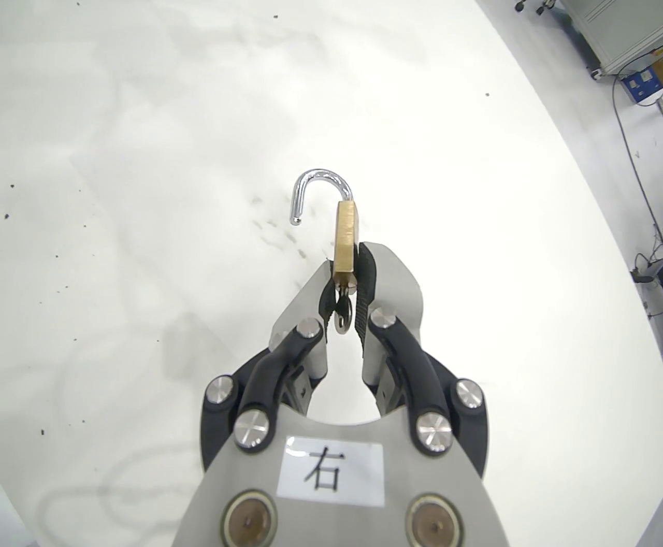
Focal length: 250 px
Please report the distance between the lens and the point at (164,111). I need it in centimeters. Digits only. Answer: 17
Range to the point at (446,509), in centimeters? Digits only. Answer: 5
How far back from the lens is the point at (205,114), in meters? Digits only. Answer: 0.18
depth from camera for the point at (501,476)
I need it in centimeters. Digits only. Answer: 18
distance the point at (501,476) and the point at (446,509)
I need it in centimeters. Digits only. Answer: 21
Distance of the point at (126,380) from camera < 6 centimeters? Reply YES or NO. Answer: NO.
